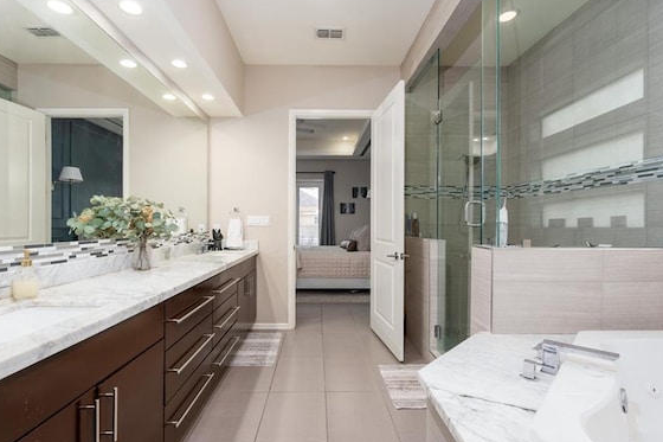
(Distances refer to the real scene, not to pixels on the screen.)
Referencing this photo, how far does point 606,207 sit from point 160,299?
8.70 ft

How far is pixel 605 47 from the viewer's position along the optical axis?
2.33 meters

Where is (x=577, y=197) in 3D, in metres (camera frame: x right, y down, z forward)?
(1.78, -0.17, 2.45)

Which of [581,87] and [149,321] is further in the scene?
[581,87]

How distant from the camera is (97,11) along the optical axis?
1740 mm

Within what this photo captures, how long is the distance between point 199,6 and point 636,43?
108 inches

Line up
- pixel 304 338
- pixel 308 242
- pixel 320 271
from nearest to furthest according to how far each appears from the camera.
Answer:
pixel 304 338, pixel 320 271, pixel 308 242

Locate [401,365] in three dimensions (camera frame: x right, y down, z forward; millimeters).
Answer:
(568, 1171, 2679)

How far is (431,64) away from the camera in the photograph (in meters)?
3.00

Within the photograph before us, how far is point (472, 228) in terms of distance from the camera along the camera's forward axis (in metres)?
2.26

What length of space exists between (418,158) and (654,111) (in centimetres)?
168

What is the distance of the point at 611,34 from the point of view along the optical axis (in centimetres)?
228

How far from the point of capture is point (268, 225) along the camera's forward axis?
140 inches

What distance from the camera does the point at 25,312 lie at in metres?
1.21

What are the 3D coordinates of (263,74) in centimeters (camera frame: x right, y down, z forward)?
(-74, -158, 358)

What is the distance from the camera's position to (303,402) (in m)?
2.10

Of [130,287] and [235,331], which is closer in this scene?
[130,287]

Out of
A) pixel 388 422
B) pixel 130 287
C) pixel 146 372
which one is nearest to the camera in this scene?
pixel 146 372

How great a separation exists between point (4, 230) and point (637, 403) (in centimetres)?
255

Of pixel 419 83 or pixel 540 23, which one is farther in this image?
pixel 419 83

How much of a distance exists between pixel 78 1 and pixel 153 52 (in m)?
0.59

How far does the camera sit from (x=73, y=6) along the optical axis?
5.24 feet

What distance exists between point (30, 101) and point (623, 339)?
107 inches
